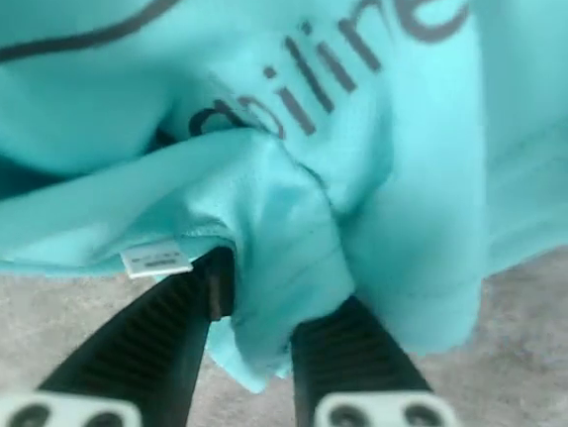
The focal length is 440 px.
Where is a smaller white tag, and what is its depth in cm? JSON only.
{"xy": [156, 261], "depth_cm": 10.8}
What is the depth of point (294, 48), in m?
0.09
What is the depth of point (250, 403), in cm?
15.8
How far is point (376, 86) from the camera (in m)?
0.09
